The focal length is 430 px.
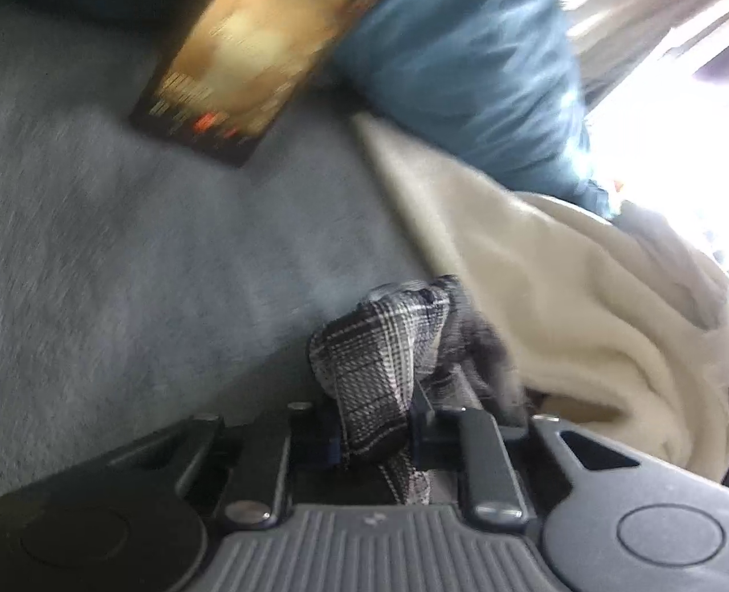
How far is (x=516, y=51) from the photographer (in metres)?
0.294

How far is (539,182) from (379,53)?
0.273 m

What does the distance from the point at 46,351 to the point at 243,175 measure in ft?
0.438

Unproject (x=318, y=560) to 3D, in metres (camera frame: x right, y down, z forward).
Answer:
(-0.006, 0.035, 0.048)

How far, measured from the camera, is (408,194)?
0.979ft

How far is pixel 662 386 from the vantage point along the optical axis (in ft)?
0.998

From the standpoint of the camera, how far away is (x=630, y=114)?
4.326 feet

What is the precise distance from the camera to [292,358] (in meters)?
0.175

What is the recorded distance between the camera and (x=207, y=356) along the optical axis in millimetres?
147

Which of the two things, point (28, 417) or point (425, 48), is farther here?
point (425, 48)

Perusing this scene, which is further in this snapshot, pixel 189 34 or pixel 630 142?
pixel 630 142

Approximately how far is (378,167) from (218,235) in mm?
158

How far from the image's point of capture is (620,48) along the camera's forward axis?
3.631ft

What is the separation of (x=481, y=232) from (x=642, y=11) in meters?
1.535

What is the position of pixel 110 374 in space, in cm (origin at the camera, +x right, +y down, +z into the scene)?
(-8.0, 2.5, 11.6)

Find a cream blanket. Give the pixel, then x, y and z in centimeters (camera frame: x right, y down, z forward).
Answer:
(587,310), at (18.6, 1.3, 32.6)

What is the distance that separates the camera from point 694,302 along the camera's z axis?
1.030 feet

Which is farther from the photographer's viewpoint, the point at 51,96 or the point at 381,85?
the point at 381,85
